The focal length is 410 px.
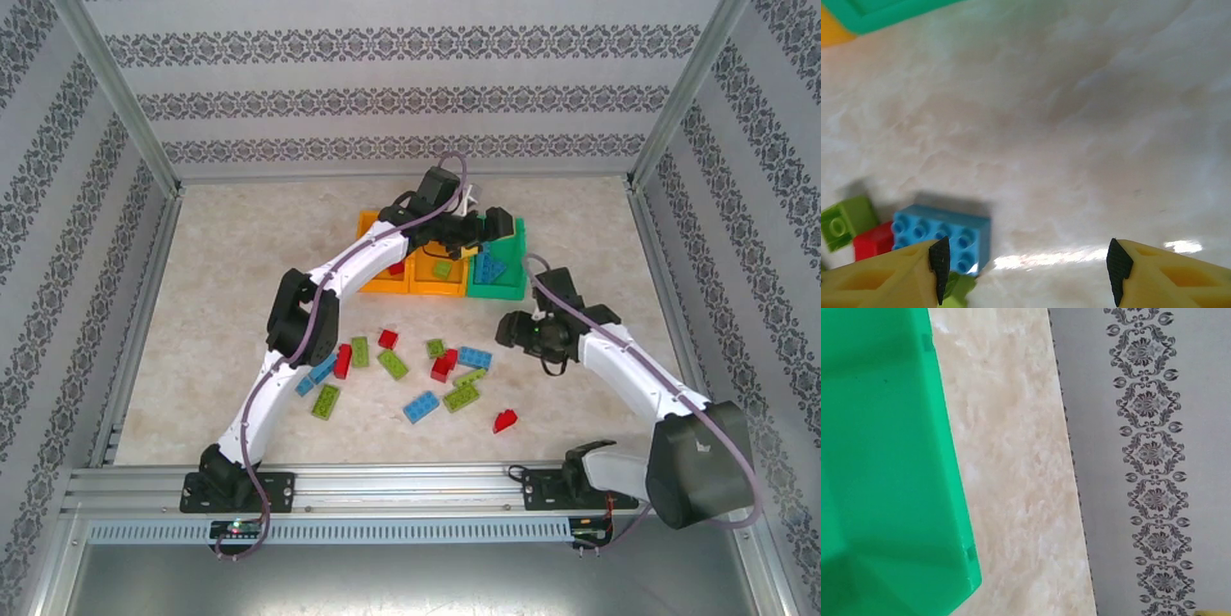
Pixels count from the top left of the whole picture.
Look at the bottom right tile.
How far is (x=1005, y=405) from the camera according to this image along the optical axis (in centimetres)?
35.6

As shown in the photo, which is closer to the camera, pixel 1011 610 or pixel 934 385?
pixel 934 385

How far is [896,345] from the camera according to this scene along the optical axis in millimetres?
156

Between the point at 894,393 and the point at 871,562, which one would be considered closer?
the point at 894,393

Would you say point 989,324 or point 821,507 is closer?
point 821,507

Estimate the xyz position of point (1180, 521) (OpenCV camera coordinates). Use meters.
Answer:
(0.187, 0.073, 0.518)

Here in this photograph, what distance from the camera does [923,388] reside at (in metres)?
0.157

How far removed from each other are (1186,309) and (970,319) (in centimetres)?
24.7

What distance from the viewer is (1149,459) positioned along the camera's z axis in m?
0.510

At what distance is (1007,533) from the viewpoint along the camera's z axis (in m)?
0.350

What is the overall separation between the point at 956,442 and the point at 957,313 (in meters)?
0.095

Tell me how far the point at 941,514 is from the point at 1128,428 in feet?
1.245

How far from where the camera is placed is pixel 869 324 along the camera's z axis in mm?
159

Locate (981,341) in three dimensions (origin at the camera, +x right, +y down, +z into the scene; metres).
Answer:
(-0.036, -0.095, 0.327)

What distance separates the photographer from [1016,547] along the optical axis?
363 millimetres

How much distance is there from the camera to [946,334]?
0.288 m

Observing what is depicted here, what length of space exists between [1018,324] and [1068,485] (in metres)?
0.183
